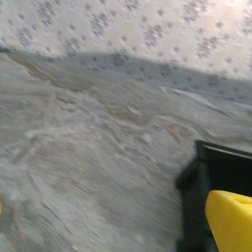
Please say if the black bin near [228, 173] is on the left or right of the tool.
Right
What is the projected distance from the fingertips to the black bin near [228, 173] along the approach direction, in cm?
16.9 cm
